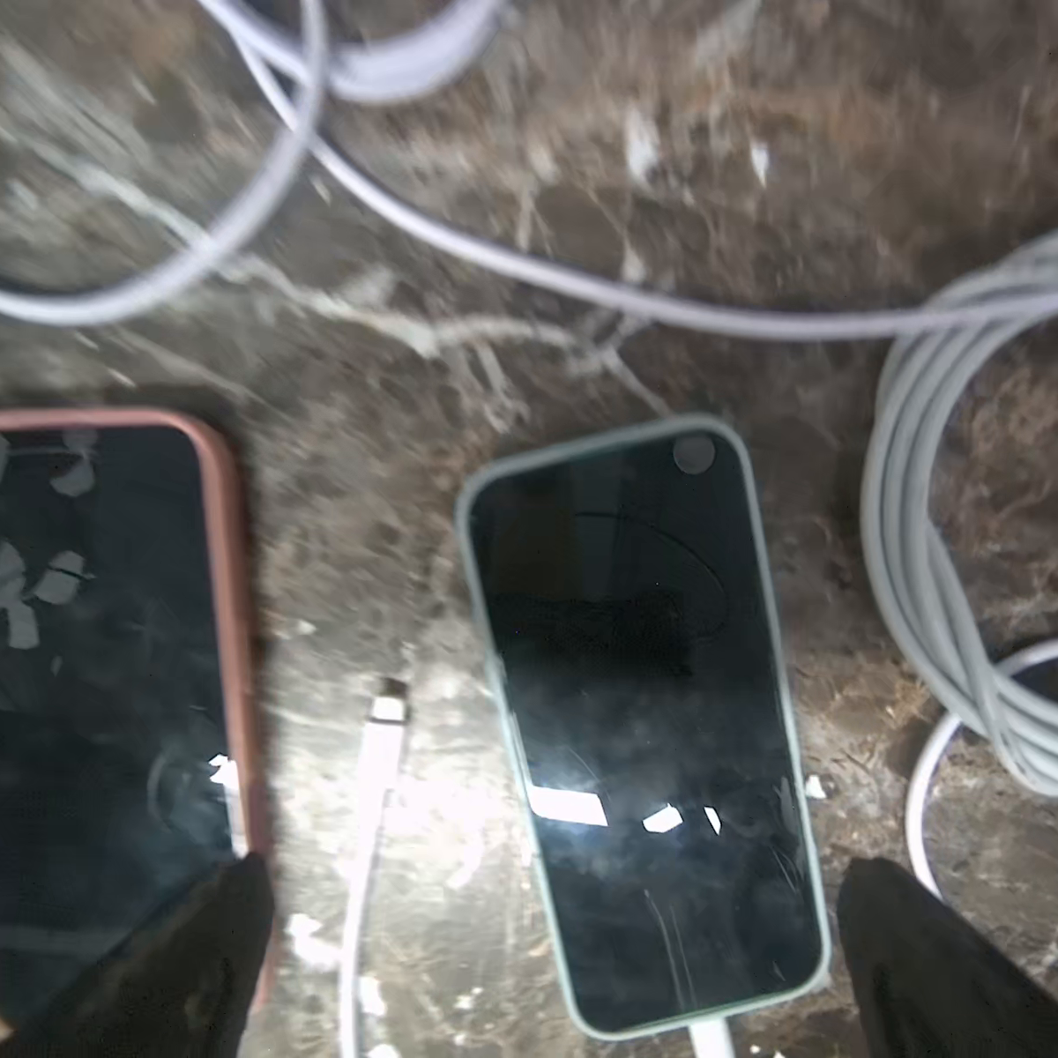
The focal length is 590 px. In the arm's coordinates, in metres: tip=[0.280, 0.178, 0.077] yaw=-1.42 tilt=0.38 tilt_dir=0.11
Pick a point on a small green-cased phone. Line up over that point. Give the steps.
Small green-cased phone: at (643, 713)
Spot straight below the gripper: (546, 735)
Gap right in the image ~ 0.024 m
Gap up in the image ~ 0.004 m
Image right, in the arm's axes = (cos(yaw), sin(yaw)) = (cos(-1.42), sin(-1.42)) = (0.150, -0.989)
Image up, in the arm's axes = (-sin(yaw), cos(yaw)) = (0.989, 0.150)
Move = gap right * image right + gap up * image up = 0.024 * (0.150, -0.989) + 0.004 * (0.989, 0.150) = (0.008, -0.023) m
Target = tip + move = (0.280, 0.178) + (0.008, -0.023) = (0.288, 0.155) m
Length of the move = sqrt(0.008**2 + (-0.023)**2) = 0.024 m
Lined up before the move (within 0.02 m)? 0.024 >= 0.02, so no
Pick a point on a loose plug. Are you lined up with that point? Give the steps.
Loose plug: at (383, 725)
Spot straight below the gripper: (546, 735)
Gap right in the image ~ -0.043 m
Gap up in the image ~ -0.001 m
Image right, in the arm's axes = (cos(yaw), sin(yaw)) = (cos(-1.42), sin(-1.42)) = (0.150, -0.989)
Image up, in the arm's axes = (-sin(yaw), cos(yaw)) = (0.989, 0.150)
Move = gap right * image right + gap up * image up = -0.043 * (0.150, -0.989) + (-0.001) * (0.989, 0.150) = (-0.007, 0.042) m
Target = tip + move = (0.280, 0.178) + (-0.007, 0.042) = (0.273, 0.220) m
Length of the move = sqrt((-0.007)**2 + 0.042**2) = 0.043 m
Lined up (within 0.02 m)? 0.043 >= 0.02, so no
